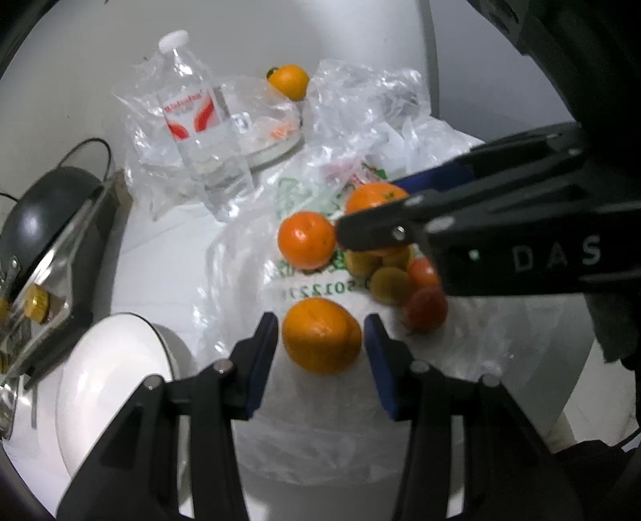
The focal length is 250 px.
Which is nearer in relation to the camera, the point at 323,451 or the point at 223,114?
the point at 323,451

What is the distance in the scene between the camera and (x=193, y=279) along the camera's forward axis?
216 mm

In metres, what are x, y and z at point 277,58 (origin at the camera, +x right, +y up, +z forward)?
(-0.101, 0.487, 0.442)

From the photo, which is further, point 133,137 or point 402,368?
point 133,137

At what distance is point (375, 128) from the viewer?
211mm

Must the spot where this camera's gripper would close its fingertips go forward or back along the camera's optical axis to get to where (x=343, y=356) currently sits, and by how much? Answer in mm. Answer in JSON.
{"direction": "back", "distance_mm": 23}

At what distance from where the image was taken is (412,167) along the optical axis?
227mm

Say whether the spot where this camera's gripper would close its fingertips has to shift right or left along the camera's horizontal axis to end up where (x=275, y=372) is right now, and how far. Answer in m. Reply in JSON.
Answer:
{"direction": "left", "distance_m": 0.026}

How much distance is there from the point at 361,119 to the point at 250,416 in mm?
258

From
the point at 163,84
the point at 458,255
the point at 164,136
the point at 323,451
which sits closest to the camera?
the point at 458,255

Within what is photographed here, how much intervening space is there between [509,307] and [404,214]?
131mm

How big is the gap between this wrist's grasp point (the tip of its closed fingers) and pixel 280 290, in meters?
0.06

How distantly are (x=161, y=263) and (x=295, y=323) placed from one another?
21.7cm

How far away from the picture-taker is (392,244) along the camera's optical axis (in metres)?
0.09

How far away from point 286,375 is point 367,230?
0.10 m

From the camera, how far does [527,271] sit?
0.03 meters

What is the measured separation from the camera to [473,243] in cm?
4.1

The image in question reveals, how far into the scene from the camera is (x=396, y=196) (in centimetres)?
11.3

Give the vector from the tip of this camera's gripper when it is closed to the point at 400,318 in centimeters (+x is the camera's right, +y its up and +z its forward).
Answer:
(5.4, -0.5, 2.1)

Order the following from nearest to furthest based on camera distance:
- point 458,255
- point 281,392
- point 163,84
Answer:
point 458,255, point 281,392, point 163,84

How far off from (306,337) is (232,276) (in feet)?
0.23

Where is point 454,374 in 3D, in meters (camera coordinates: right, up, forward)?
(0.080, -0.069, 0.117)

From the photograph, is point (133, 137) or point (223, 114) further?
point (133, 137)

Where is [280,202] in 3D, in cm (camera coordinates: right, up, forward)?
(-3.5, 5.2, 21.8)

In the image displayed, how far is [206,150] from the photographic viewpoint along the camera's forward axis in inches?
8.21

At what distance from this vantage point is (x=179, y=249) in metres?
0.26

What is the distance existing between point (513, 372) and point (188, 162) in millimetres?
327
